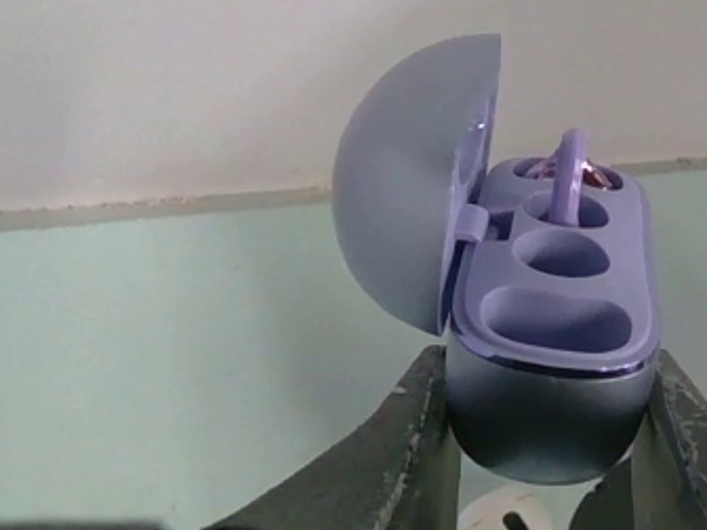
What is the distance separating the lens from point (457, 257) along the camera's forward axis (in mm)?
123

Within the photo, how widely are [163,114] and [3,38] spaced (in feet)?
0.347

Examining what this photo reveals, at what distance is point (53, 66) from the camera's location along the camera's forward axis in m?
0.601

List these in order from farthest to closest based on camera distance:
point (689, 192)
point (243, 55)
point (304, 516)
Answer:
point (689, 192) → point (243, 55) → point (304, 516)

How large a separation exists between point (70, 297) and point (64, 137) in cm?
10.6

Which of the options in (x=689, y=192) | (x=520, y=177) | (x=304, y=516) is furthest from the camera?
(x=689, y=192)

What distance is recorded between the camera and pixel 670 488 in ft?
0.296

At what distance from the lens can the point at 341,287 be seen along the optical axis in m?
0.660

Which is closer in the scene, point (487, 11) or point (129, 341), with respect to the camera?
point (129, 341)

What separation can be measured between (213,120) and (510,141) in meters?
0.252

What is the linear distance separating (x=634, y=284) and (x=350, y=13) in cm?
54.6

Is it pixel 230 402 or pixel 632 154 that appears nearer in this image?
pixel 230 402

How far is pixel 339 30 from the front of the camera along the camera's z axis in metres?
0.639

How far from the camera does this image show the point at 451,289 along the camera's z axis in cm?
12.0

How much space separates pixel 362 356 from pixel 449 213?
50.8 cm

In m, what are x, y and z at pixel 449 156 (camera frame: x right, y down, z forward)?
(0.012, -0.014, 0.114)

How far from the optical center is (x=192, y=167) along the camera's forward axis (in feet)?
2.259

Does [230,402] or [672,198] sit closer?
[230,402]

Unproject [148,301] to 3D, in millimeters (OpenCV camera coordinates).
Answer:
(-125, 23, 624)

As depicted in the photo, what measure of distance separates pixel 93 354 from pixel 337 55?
0.832 ft

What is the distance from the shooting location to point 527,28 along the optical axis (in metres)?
0.684

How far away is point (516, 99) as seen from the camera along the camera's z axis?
2.423ft

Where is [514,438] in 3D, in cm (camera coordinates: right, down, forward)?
(1.9, 2.0, 10.4)
